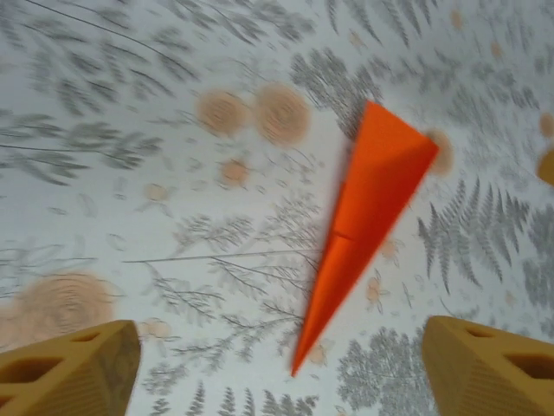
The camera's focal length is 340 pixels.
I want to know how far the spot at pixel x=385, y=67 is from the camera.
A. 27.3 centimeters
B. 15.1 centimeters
A.
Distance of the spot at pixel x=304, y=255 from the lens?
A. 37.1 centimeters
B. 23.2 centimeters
B.
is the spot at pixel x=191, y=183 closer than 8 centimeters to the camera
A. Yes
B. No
B.
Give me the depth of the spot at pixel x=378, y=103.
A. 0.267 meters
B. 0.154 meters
A.
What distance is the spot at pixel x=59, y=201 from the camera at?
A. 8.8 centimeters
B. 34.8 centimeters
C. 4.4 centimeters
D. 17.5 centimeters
D.
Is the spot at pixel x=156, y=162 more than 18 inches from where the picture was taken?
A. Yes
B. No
B.
